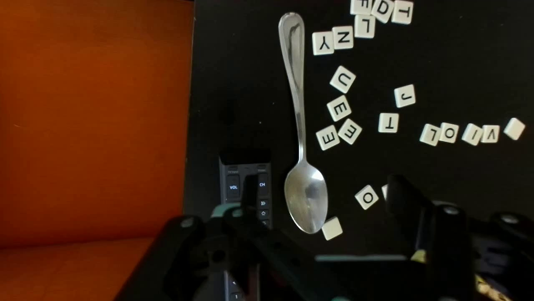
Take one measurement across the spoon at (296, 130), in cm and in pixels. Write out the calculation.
Real size: about 19.1 cm
Opposite edges: (281, 18), (311, 233)
Size in the image = sqrt((311 - 281)^2 + (233 - 18)^2) = 217 px
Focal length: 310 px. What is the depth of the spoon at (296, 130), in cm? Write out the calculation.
Distance from the camera = focal length * real size / size in the image = 310 * 19.1 / 217 = 27.3 cm
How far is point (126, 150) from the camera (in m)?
0.67
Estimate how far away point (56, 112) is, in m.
0.62
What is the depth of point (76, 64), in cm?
61.7
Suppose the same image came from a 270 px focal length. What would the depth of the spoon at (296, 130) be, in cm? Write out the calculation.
Distance from the camera = focal length * real size / size in the image = 270 * 19.1 / 217 = 23.8 cm
